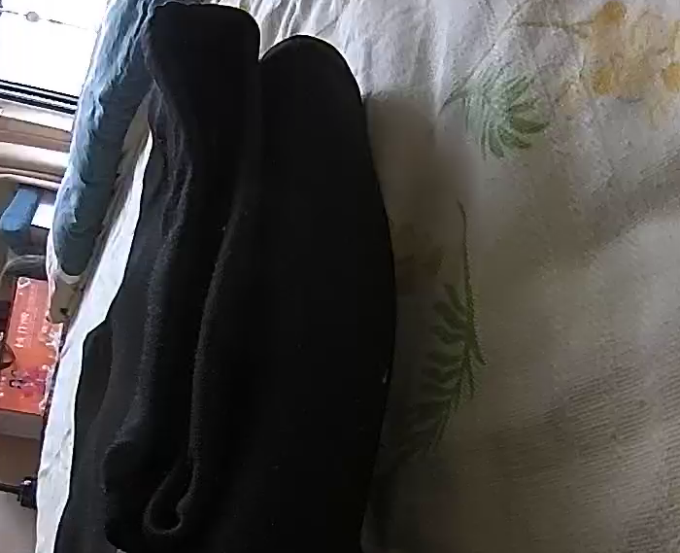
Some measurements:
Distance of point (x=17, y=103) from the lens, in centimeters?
198.7 cm.
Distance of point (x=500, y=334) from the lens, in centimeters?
10.8 cm.
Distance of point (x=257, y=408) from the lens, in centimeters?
9.9 cm.
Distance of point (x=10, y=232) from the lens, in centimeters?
193.0 cm.
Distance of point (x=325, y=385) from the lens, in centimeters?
10.4 cm.
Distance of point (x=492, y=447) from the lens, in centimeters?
10.2 cm.
